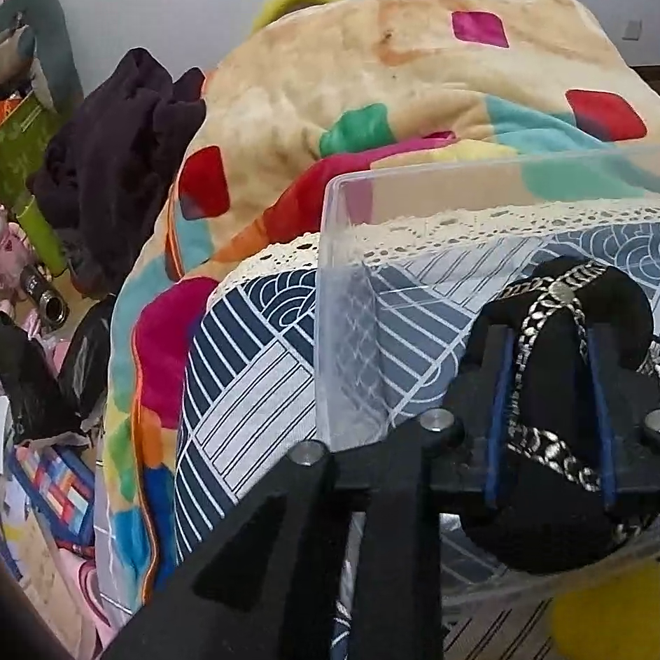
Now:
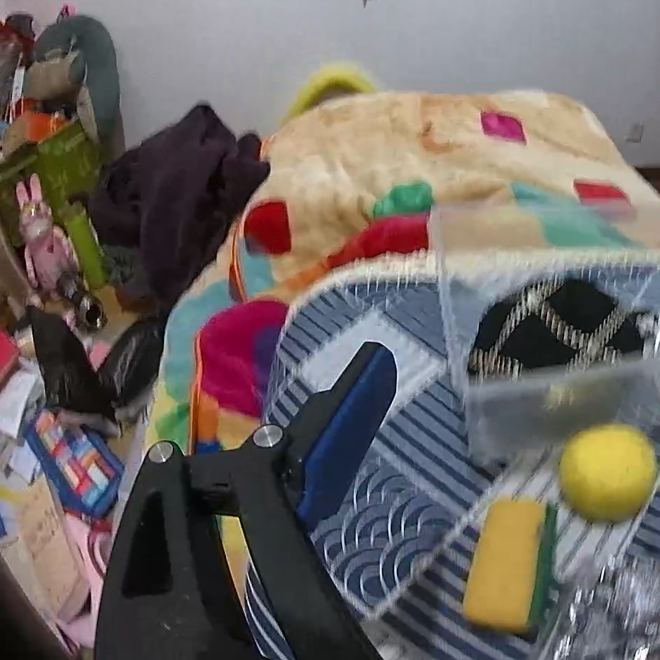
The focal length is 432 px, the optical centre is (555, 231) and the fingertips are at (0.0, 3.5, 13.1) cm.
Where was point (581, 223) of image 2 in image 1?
[577, 157]
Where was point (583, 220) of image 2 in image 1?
[580, 152]
